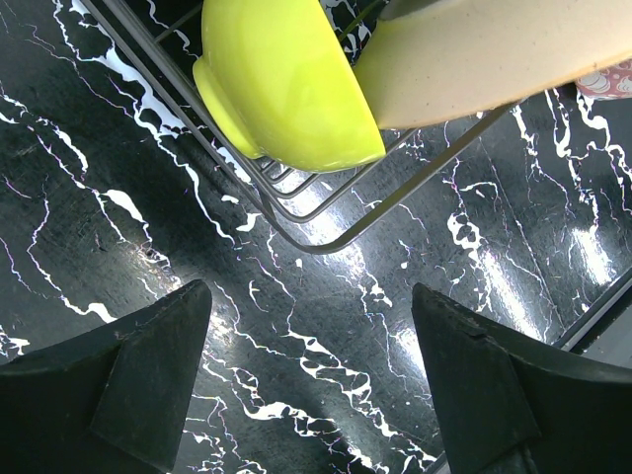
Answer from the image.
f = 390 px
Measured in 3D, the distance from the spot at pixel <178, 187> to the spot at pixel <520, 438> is 23 cm.
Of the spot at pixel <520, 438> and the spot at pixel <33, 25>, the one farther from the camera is the spot at pixel <33, 25>.
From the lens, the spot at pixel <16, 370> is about 6 cm away.
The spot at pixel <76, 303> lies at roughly 24 cm from the camera.
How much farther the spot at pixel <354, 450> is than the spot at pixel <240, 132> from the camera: 17 cm.
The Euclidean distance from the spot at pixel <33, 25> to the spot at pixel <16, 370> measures 22 cm.
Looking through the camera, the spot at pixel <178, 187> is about 25 cm away.
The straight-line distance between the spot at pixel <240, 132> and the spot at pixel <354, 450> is 30 cm.
